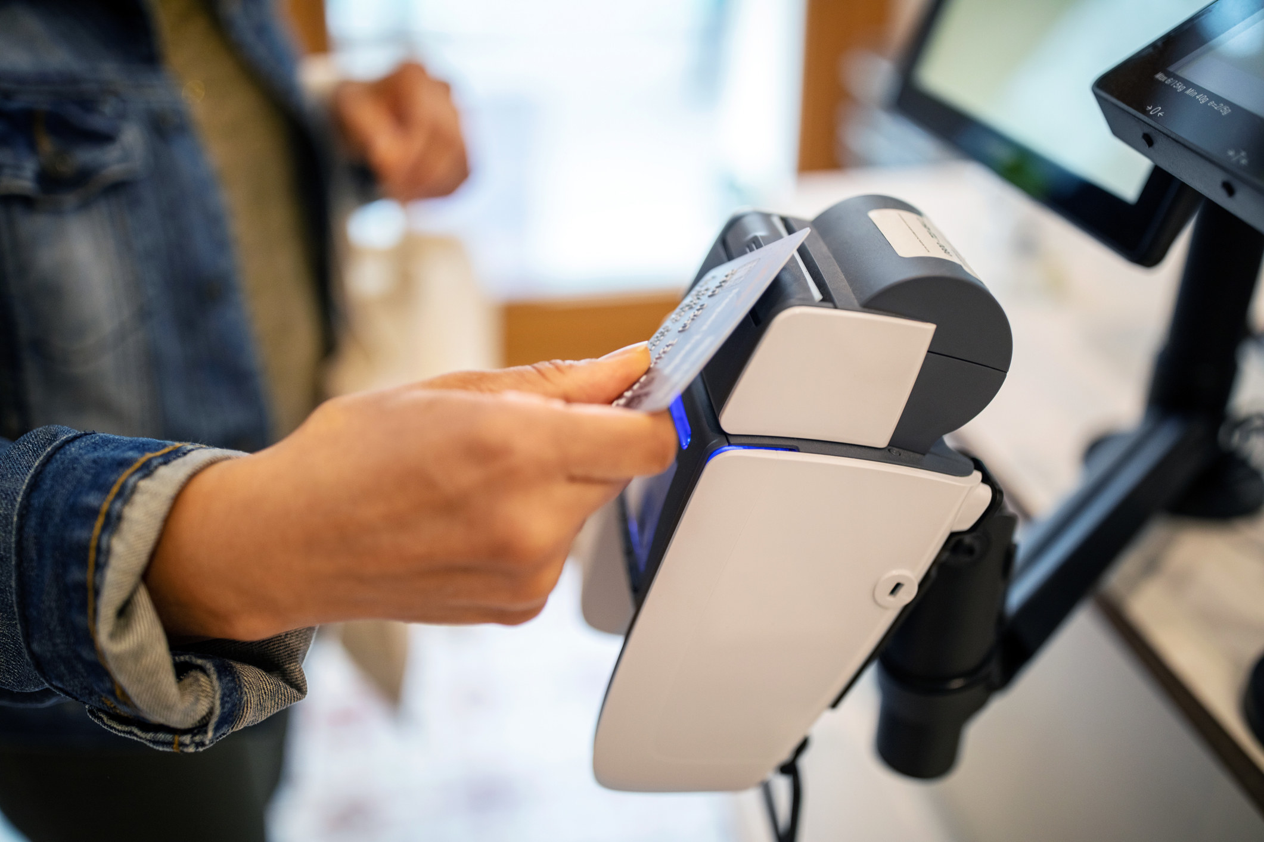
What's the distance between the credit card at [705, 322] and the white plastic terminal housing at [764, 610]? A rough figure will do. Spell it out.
ten centimetres
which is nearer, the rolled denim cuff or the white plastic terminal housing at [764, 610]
the rolled denim cuff
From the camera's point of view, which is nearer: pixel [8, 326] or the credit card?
the credit card
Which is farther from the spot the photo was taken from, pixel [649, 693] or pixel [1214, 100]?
pixel [649, 693]
